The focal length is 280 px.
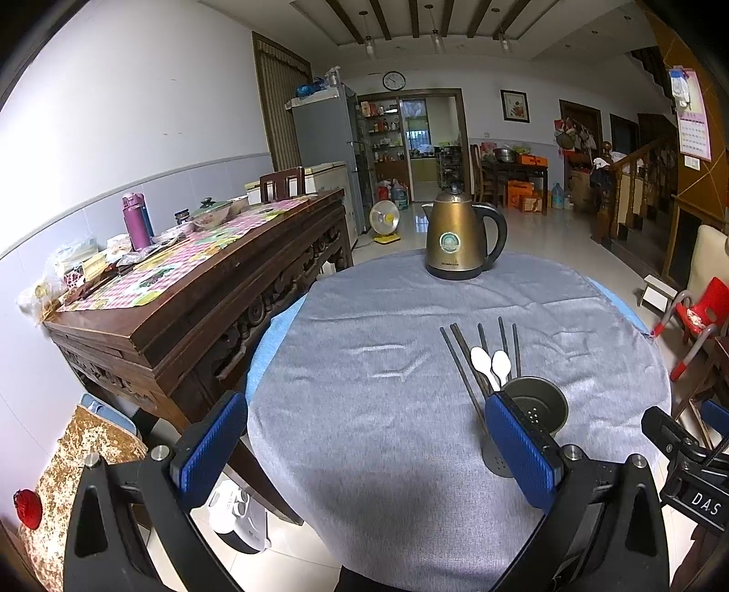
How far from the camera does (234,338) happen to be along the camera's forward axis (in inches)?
19.37

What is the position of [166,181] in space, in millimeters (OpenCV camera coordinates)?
(-1131, -748, 1175)

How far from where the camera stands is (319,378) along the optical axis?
0.454 meters

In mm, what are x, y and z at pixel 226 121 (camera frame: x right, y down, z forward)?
(-1054, -1468, 1590)

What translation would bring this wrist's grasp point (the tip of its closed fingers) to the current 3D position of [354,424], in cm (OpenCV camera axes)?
(-1.3, 11.9, 23.5)

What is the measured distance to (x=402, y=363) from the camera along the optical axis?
45.7 cm

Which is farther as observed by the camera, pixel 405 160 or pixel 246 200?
pixel 405 160

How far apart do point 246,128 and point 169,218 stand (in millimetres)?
1184

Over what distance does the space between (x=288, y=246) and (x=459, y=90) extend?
467.3 centimetres

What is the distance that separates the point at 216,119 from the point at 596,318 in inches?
93.05

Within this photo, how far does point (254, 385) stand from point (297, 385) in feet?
0.260

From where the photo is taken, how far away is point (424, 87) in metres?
3.381

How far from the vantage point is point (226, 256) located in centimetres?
45.4

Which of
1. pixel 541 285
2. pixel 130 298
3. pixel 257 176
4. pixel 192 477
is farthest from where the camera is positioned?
pixel 257 176

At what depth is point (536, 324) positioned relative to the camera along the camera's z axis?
1.574ft

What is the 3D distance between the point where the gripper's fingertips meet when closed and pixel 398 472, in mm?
230

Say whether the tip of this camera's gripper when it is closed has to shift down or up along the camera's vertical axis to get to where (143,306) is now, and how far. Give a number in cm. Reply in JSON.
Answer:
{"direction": "up", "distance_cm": 4.4}

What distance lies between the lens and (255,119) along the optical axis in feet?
6.381

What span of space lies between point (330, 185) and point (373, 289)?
1.674 metres

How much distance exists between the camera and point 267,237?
0.577 m

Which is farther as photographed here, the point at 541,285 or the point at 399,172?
the point at 399,172

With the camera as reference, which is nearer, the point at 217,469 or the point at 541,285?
the point at 217,469

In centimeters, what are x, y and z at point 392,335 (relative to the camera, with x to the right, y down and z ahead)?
(5.5, 4.4, 52.5)

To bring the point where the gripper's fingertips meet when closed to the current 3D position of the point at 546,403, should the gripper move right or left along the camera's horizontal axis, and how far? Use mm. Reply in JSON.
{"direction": "right", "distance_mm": 196}

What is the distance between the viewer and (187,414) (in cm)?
35.2

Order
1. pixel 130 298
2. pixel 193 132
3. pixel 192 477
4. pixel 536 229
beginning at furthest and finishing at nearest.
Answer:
pixel 536 229
pixel 193 132
pixel 130 298
pixel 192 477

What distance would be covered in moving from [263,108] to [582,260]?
334.7 cm
